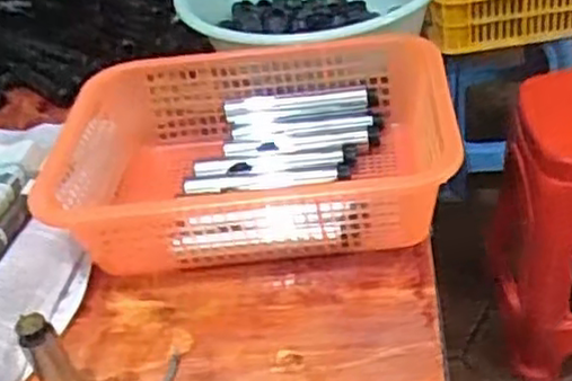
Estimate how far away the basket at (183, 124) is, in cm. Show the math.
Endpoints: (29, 194), (464, 151)
Physical span ≈ 39.0 cm
Apparent span = √((464 - 29)² + (194 - 151)²) = 437 px
Focal length ≈ 790 px
Distance = focal length · physical span / apparent span = 790 · 39.0 / 437 = 70.5 cm
